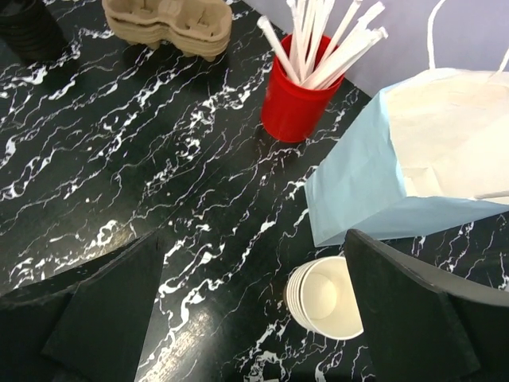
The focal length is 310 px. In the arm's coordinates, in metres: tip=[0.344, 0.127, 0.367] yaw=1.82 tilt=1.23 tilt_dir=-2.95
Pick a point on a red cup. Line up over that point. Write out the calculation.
Red cup: pixel (292, 109)
Where the gripper would land: (224, 286)
Error right in the picture ~ 0.091 m
Error up in the picture ~ 0.252 m
Picture right, in the arm's axes = (cos(yaw), sin(yaw)) = (cos(1.82), sin(1.82)) = (-0.247, 0.969)
Picture up, in the arm's axes = (-sin(yaw), cos(yaw)) = (-0.969, -0.247)
Move = error right * picture right + error up * picture up = 0.091 * (-0.247, 0.969) + 0.252 * (-0.969, -0.247) = (-0.267, 0.026) m
Goal = tip + move = (0.344, 0.127) + (-0.267, 0.026) = (0.077, 0.153) m
Distance to move = sqrt((-0.267)**2 + 0.026**2) = 0.268 m
Lined up to begin with (within 0.02 m)? 0.268 >= 0.02, so no
